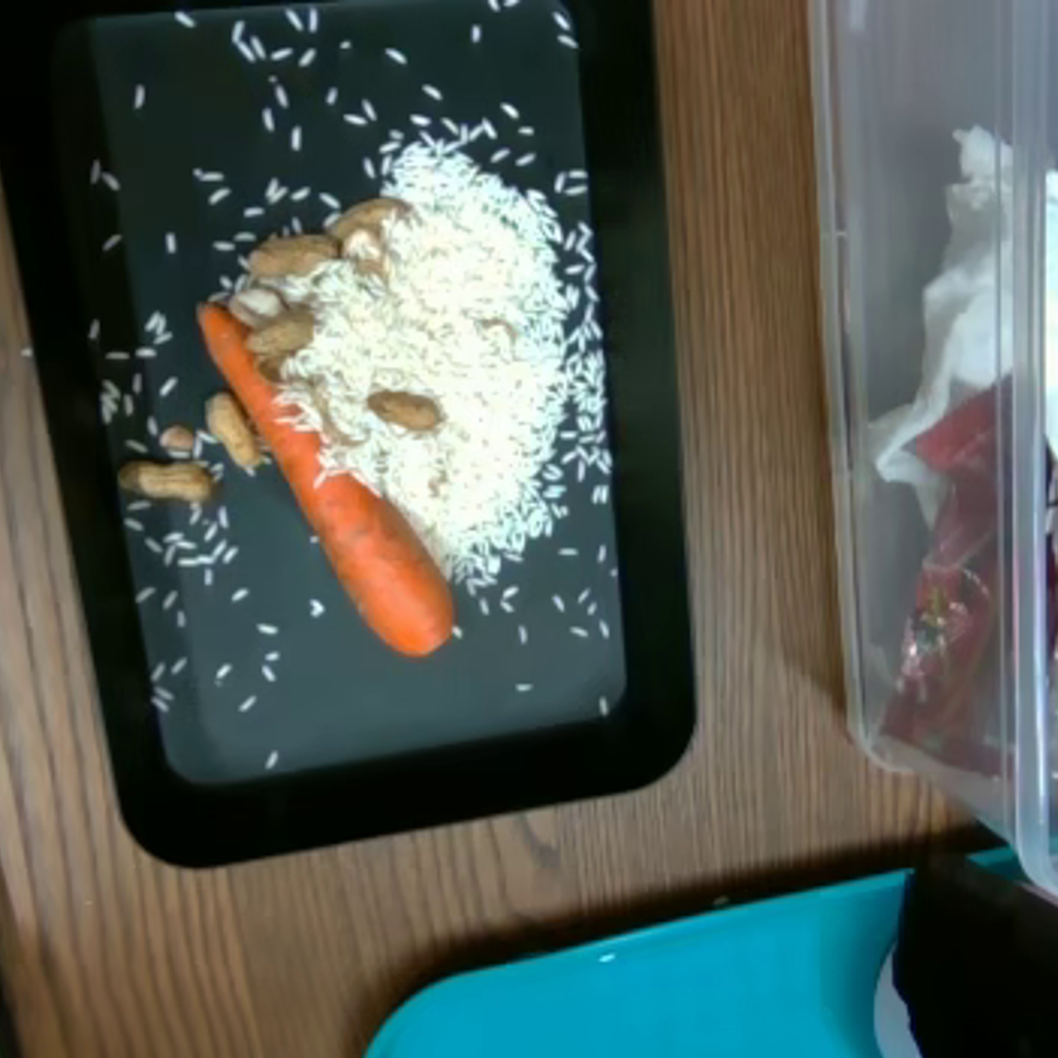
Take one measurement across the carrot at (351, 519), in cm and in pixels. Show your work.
Real size: about 12.8 cm
Edges: (209, 305), (436, 646)
Size in pixels = sqrt((436 - 209)^2 + (646 - 305)^2) = 410 px
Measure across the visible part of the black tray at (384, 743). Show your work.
Real size: about 20.4 cm
Edges: (53, 435), (673, 393)
Size in pixels = sqrt((673 - 53)^2 + (435 - 393)^2) = 621 px
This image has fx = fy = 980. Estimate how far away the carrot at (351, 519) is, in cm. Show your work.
Distance = focal length * real size / size in pixels = 980 * 12.8 / 410 = 30.6 cm
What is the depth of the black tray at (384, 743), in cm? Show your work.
Distance = focal length * real size / size in pixels = 980 * 20.4 / 621 = 32.2 cm
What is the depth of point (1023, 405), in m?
0.253
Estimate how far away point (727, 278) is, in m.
0.336
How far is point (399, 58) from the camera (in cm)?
30.3
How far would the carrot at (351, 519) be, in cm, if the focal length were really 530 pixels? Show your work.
Distance = focal length * real size / size in pixels = 530 * 12.8 / 410 = 16.5 cm
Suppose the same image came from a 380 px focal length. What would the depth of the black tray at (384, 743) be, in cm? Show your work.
Distance = focal length * real size / size in pixels = 380 * 20.4 / 621 = 12.5 cm
